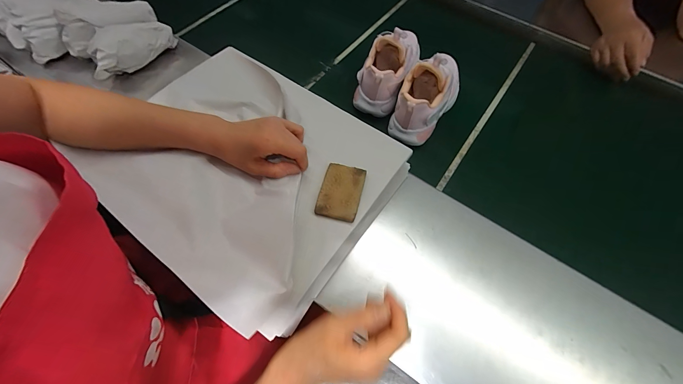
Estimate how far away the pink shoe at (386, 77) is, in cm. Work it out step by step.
Opposite edges: (406, 30), (364, 113)
Actual size parallel to the image plane ≈ 17.0 cm
Size in pixels = √((406 - 364)² + (113 - 30)²) = 93 px
Focal length ≈ 300 px
Distance from the camera = focal length × actual size / size in pixels = 300 × 17.0 / 93 = 54.8 cm
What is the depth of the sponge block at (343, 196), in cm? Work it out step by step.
Opposite edges: (347, 165), (333, 219)
Actual size parallel to the image plane ≈ 6.9 cm
Size in pixels = √((347 - 333)² + (219 - 165)²) = 56 px
Distance from the camera = focal length × actual size / size in pixels = 300 × 6.9 / 56 = 37.0 cm
